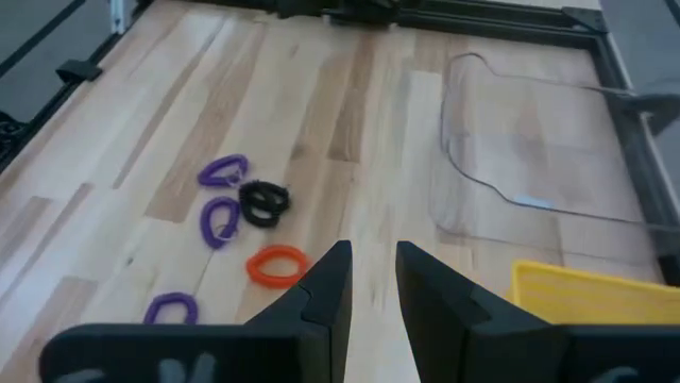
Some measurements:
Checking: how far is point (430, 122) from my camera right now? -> 44.5 cm
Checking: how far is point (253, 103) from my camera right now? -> 45.9 cm
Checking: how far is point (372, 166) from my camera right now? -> 40.7 cm
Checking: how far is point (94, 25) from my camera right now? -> 54.2 cm
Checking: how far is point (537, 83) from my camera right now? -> 49.1 cm
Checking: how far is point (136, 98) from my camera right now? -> 46.1 cm
